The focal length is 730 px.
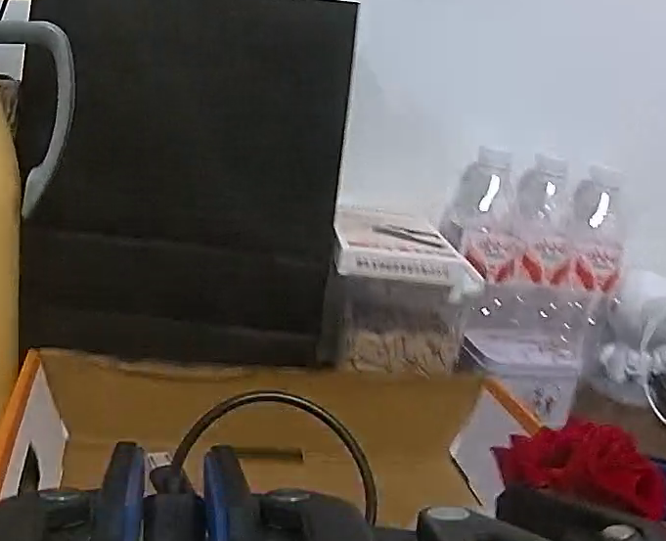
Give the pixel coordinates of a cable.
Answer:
(279, 396)

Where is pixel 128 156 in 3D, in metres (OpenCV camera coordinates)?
(-0.152, -0.087, 0.531)

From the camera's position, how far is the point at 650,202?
29.07 inches

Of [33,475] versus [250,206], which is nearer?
[33,475]

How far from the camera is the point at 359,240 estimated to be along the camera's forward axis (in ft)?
1.82

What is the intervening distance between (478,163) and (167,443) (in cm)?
37.9

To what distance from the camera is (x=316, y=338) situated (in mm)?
581

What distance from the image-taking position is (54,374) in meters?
0.45

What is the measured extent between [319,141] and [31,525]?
0.47m

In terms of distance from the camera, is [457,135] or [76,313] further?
[457,135]

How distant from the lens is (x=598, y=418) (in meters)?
0.66

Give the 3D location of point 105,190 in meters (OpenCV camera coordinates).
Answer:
(-0.172, -0.062, 0.534)

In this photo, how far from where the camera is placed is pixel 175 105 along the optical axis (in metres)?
0.53

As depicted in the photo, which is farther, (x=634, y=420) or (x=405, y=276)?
(x=634, y=420)

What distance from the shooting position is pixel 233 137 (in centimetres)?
53.7

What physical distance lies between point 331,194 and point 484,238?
182 mm

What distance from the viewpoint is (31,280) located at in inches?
21.14

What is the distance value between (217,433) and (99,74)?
27.8cm
